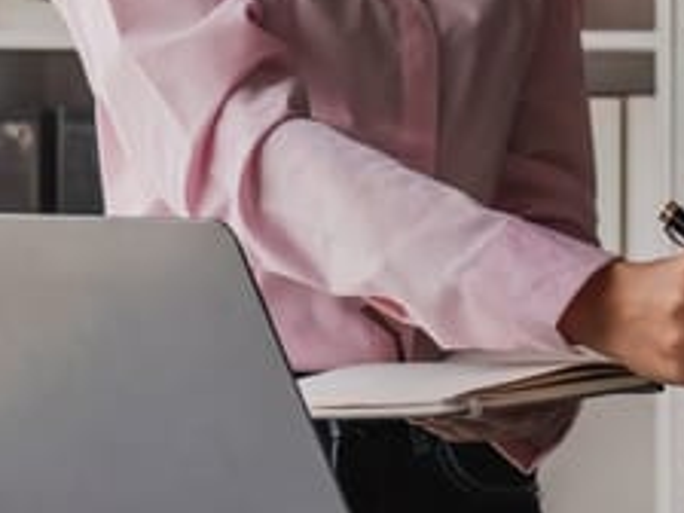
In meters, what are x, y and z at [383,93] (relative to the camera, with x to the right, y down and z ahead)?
(0.03, -0.11, 1.54)

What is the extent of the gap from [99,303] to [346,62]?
0.55m

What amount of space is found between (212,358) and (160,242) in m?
0.05

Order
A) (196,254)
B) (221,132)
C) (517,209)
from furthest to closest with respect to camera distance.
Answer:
1. (517,209)
2. (221,132)
3. (196,254)

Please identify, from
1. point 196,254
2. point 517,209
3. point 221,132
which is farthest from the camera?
point 517,209

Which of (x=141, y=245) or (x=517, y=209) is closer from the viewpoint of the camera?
(x=141, y=245)

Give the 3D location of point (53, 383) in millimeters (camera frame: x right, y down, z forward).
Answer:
(-124, 56, 1067)

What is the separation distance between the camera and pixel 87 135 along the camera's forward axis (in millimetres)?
3185

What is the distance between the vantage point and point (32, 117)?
320 cm

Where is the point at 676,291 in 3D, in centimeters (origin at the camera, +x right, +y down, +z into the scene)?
(16, 2, 113)

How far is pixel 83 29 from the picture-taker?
4.90 ft

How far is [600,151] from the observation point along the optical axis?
3.06m

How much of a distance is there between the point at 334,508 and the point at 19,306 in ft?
0.55

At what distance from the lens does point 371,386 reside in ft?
3.51

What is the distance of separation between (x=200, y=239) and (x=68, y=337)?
121 millimetres

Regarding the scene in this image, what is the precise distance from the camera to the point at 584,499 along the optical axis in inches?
130

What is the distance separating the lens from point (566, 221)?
1660 millimetres

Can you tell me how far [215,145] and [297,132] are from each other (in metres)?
0.06

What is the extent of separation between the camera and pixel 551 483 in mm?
3304

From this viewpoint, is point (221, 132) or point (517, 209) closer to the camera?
point (221, 132)

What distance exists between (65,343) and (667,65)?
207 centimetres

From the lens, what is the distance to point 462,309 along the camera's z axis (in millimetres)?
1243
